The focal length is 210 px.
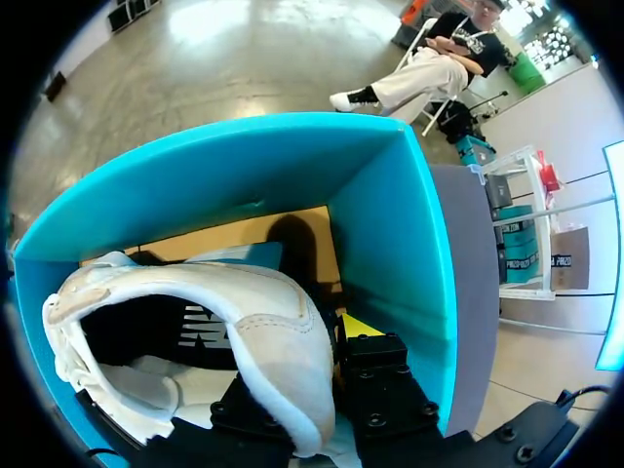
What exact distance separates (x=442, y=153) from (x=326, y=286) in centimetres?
160.6

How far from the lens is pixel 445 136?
4.460 feet

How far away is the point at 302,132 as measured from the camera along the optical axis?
0.07m

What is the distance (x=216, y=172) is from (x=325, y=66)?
1.71 m

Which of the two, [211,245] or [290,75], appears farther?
[290,75]

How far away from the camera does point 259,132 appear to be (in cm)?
6.3

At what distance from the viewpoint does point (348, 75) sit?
1211mm

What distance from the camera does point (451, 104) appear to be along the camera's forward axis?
3.903ft

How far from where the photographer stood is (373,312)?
0.14 m

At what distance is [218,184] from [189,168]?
1.01 inches

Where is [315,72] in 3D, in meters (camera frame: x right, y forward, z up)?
(-0.075, 1.143, 1.233)

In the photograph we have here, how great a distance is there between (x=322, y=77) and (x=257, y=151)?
5.138 feet

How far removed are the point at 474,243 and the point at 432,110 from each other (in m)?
1.61

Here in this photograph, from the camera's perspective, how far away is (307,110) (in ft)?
3.54

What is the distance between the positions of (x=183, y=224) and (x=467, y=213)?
374 millimetres

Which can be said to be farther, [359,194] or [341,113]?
[359,194]

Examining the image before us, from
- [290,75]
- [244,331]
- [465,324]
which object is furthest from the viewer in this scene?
[290,75]

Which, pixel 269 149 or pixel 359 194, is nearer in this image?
pixel 269 149

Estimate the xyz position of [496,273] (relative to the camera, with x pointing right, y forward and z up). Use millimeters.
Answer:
(327, 288, -64)

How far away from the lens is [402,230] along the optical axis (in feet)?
0.31

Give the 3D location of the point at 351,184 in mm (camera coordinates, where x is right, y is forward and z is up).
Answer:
(18, 139, 38)

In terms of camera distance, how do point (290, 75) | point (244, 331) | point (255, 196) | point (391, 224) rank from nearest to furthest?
point (244, 331), point (391, 224), point (255, 196), point (290, 75)

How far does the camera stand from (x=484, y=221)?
0.29 m
